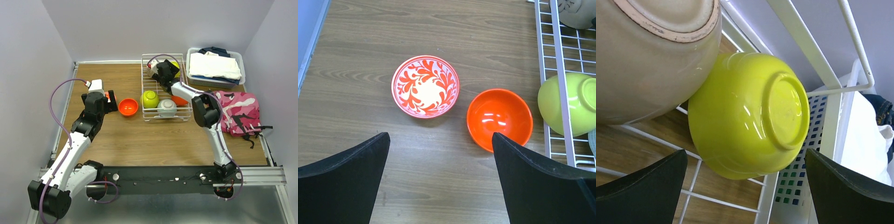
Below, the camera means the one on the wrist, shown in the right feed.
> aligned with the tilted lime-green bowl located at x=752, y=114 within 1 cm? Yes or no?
no
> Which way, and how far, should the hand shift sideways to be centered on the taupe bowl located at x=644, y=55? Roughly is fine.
4 cm left
